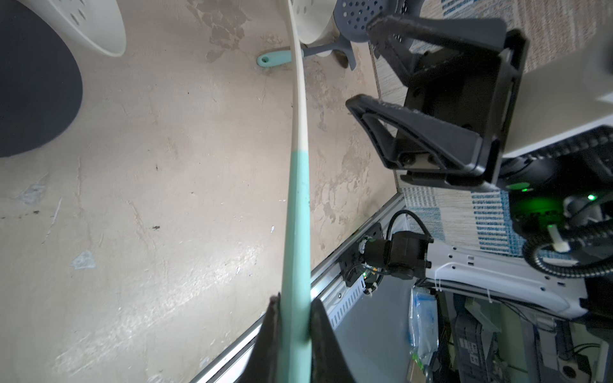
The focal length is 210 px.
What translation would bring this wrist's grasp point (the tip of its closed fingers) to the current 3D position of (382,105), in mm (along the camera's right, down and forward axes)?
(52, -96, 34)

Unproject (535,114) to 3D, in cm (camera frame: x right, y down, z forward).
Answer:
(14.6, -4.1, 13.1)

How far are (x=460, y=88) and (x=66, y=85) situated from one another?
343 mm

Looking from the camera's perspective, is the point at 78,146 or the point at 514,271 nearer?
the point at 78,146

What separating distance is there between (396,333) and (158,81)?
76.6cm

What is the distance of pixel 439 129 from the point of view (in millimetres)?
131

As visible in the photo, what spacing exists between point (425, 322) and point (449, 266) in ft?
1.428

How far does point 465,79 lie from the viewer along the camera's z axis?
5.99 inches

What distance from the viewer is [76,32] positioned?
0.121 metres

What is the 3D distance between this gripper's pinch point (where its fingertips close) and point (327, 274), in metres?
0.369

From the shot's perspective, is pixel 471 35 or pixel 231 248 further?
pixel 231 248

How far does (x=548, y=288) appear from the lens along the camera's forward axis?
0.338 meters

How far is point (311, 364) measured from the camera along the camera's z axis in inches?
2.69

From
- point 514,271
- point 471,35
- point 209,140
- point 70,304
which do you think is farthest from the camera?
point 514,271

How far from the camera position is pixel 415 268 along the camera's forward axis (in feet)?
1.392

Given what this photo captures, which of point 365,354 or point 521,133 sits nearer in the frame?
point 521,133

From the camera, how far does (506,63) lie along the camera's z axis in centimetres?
13.5

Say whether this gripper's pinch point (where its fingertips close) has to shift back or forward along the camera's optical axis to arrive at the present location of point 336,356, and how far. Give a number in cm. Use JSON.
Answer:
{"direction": "back", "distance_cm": 3.1}

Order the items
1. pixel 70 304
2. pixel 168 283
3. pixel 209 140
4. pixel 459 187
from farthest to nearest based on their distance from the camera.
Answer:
pixel 209 140 > pixel 168 283 > pixel 70 304 > pixel 459 187

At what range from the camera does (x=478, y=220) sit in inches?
23.87

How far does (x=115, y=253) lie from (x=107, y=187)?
0.211 ft

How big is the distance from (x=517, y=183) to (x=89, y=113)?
0.414 meters

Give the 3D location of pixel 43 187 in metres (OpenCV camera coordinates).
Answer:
(-0.227, 0.002, 0.192)

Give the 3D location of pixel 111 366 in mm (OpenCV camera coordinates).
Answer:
(-184, 170, 214)

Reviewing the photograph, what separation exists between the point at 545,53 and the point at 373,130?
0.606 metres

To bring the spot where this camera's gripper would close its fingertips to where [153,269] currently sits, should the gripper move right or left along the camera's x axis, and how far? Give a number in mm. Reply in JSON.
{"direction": "left", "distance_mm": 162}

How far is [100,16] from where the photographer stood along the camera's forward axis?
0.147m
